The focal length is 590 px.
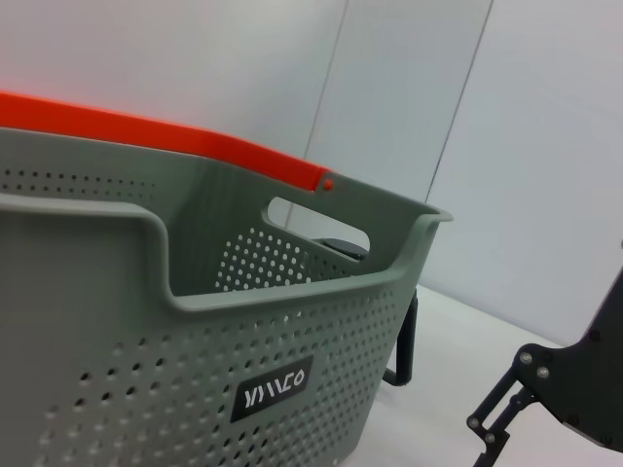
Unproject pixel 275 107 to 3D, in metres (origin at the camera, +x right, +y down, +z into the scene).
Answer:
(-0.031, -0.137, 0.625)

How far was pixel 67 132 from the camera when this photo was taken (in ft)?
1.432

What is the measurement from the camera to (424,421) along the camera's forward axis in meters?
0.535

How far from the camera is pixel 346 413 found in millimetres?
383

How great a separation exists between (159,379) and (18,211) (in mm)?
94

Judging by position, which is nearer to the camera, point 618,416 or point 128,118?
point 618,416

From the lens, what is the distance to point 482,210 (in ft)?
3.124

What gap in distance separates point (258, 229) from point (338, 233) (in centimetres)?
29.9

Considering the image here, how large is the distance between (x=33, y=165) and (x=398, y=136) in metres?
0.548

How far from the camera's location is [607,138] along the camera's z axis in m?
0.846

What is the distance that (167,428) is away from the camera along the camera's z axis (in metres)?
0.245

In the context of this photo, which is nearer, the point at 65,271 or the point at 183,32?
the point at 65,271

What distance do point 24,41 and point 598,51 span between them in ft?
2.499

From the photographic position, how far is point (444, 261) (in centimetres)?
99.2

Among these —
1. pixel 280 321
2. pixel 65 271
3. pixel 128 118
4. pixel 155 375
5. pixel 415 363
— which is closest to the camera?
pixel 65 271

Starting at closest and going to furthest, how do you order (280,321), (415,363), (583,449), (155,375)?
(155,375), (280,321), (583,449), (415,363)

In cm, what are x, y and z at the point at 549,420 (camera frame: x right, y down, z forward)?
(24.8, 18.7, 61.0)

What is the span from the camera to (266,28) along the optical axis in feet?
1.887

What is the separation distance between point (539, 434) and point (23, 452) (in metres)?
0.505

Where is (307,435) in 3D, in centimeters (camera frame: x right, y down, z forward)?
(0.1, 11.5, 34.6)

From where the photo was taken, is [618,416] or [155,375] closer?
[155,375]

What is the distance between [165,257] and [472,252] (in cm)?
82.5

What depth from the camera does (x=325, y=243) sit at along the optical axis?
0.549m
